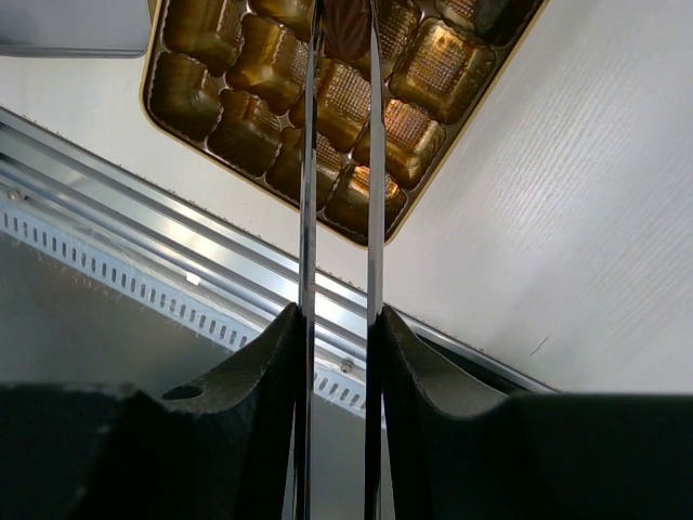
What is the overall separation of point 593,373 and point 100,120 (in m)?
0.44

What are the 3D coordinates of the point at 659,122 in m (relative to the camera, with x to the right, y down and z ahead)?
(0.182, -0.080, 0.244)

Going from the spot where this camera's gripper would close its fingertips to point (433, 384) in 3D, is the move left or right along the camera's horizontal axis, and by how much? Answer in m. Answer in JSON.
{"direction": "right", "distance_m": 0.019}

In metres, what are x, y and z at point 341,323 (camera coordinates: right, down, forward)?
(-0.006, 0.055, 0.369)

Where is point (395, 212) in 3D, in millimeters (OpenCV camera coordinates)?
(29, -28, 259)

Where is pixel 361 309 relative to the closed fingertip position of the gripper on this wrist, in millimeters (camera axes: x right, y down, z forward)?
(14, 24, 208)

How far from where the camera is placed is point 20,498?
29 millimetres

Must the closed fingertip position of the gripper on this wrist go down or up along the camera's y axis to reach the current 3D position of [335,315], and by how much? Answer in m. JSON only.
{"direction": "down", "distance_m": 0.031}

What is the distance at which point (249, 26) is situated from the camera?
23.2cm

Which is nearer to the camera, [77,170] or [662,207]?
[662,207]

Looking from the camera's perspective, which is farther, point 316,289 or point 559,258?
point 316,289

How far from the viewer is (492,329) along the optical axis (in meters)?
0.34

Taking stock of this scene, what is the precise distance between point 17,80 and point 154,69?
179 millimetres

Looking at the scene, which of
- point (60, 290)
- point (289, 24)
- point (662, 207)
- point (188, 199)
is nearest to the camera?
point (289, 24)

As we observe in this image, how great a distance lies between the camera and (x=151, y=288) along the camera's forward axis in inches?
16.03

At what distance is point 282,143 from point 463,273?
16.3 cm

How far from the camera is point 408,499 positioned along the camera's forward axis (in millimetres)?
76

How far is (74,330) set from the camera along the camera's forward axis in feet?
1.52

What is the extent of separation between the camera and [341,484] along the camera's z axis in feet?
1.53

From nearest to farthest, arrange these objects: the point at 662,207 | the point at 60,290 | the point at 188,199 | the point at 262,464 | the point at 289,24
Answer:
the point at 262,464 < the point at 289,24 < the point at 662,207 < the point at 188,199 < the point at 60,290

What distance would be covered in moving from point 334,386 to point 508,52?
31.1cm

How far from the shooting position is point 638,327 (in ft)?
1.00

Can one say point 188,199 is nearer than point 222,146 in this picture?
No

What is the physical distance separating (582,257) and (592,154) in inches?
2.82

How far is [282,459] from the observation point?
0.285 ft

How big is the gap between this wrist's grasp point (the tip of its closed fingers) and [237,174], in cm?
15.1

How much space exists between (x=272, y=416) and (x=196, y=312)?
357 mm
